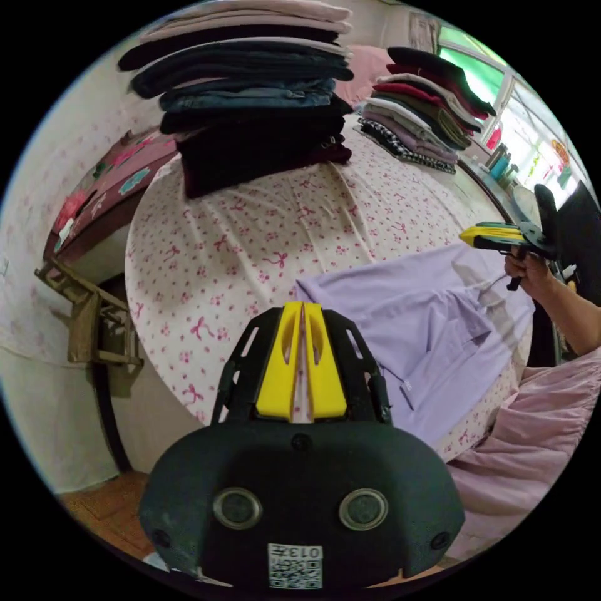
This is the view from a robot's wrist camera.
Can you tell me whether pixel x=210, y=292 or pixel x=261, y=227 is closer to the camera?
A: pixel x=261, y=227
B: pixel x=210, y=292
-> B
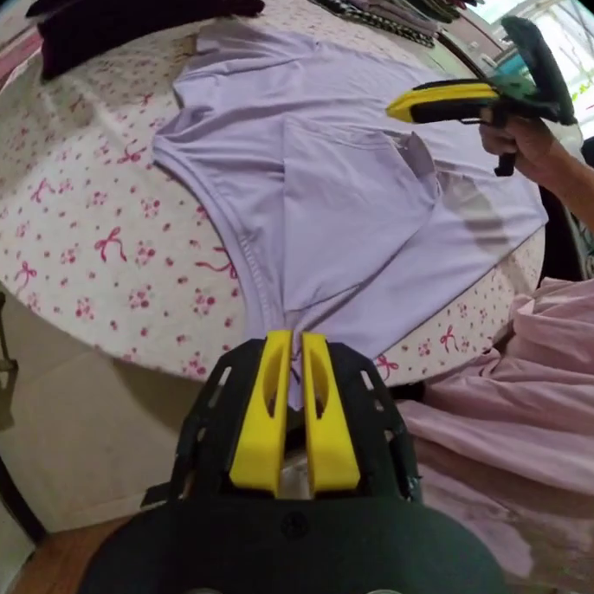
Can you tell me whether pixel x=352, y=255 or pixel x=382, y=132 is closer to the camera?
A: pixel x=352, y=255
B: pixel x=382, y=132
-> A
